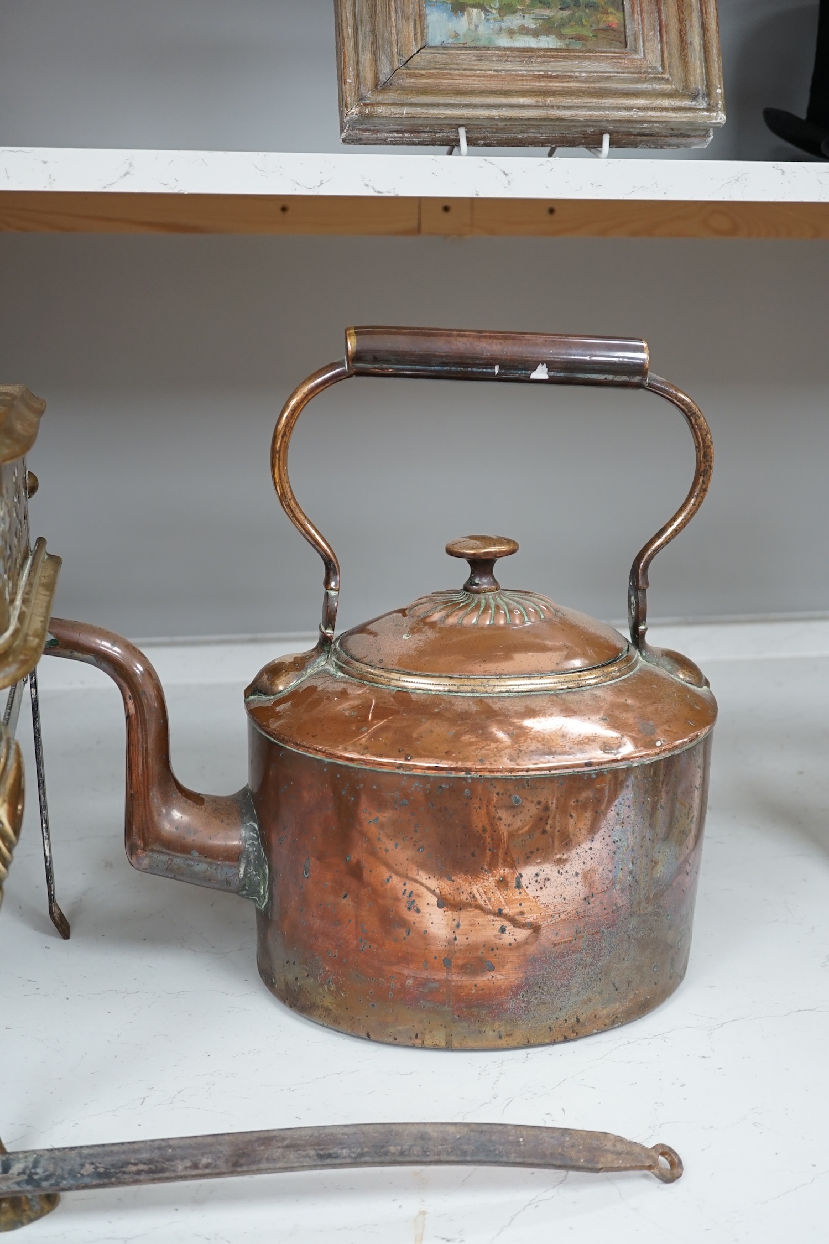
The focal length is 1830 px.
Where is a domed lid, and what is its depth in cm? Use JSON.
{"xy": [484, 638], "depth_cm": 79.9}
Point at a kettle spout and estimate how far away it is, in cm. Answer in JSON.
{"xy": [154, 785], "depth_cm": 81.7}
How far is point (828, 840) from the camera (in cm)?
101.8
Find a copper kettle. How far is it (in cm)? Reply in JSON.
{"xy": [454, 771], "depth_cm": 74.9}
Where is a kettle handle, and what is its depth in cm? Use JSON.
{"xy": [510, 368], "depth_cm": 81.3}
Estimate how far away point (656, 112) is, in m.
0.963
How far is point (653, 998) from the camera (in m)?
0.811
